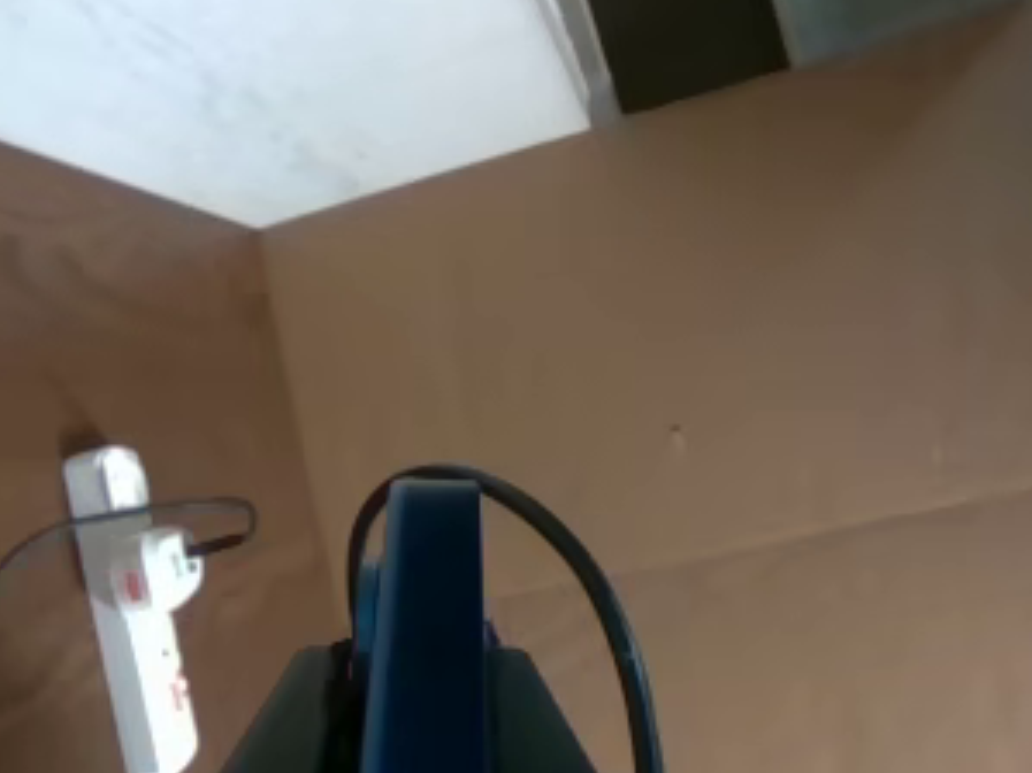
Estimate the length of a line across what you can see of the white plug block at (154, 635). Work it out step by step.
Physical size ≈ 20.8 cm
Edges: (114, 445), (183, 766)
Size in the image = √((183 - 114)² + (766 - 445)²) = 328 px
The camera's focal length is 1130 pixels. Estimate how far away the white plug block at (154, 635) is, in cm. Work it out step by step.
Distance = focal length × physical size / size in the image = 1130 × 20.8 / 328 = 71.7 cm
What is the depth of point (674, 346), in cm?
102.0
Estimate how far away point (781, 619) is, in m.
0.978
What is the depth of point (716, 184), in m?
1.017
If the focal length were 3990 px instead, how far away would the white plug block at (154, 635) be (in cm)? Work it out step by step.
Distance = focal length × physical size / size in the image = 3990 × 20.8 / 328 = 253.0 cm
